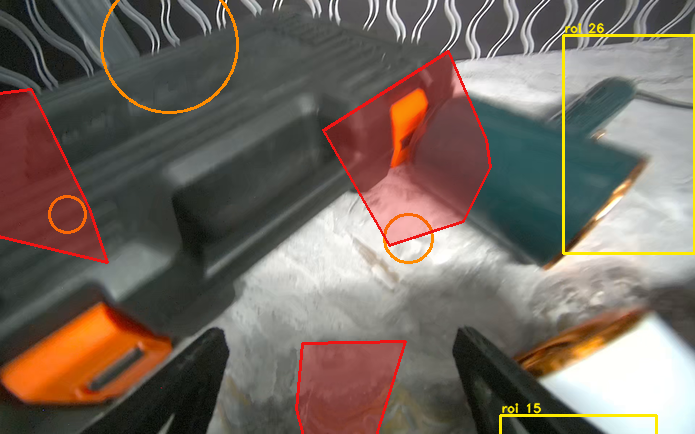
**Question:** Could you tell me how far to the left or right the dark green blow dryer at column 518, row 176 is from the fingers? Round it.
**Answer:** 10 centimeters to the right

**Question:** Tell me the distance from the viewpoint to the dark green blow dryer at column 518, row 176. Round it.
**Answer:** 13 centimeters

